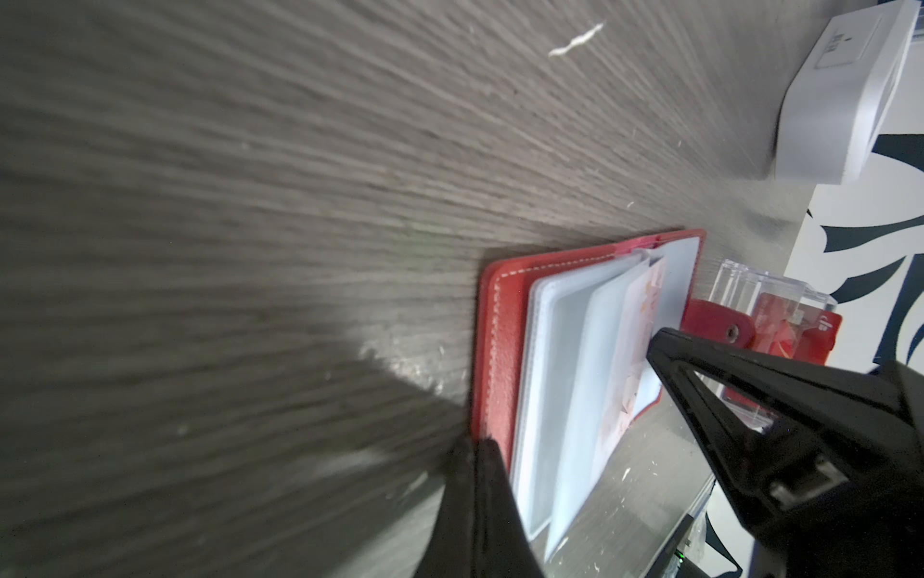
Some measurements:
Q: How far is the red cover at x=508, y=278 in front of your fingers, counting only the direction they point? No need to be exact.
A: Around 0.01 m to go.
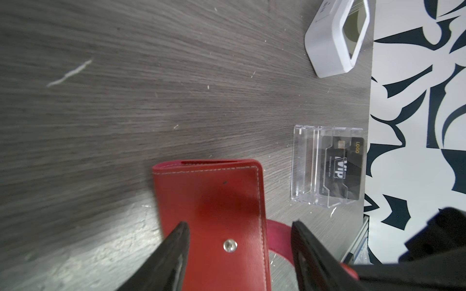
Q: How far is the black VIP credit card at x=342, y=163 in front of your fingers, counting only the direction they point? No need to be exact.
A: Around 0.13 m to go.
